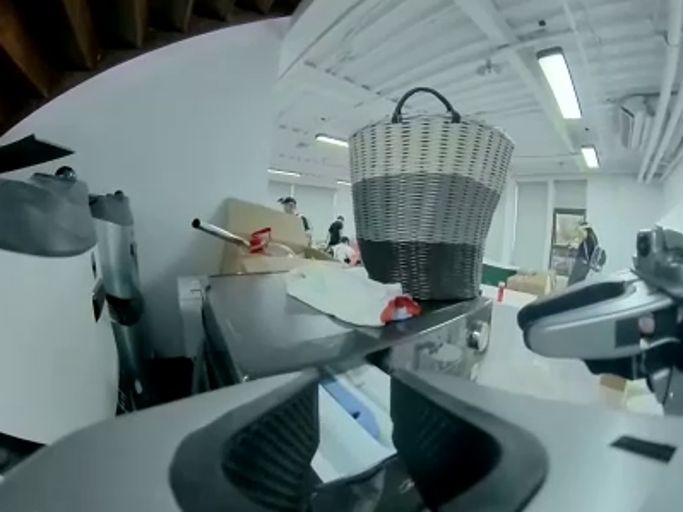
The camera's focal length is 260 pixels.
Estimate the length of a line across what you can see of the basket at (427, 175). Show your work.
Real size ~ 36.5 cm
Edge pixels: (352, 177), (494, 210)
Size in the image = sqrt((494 - 352)**2 + (210 - 177)**2) = 146 px
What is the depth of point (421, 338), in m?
0.39
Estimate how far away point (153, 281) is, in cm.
129.8
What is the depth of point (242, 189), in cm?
162.3
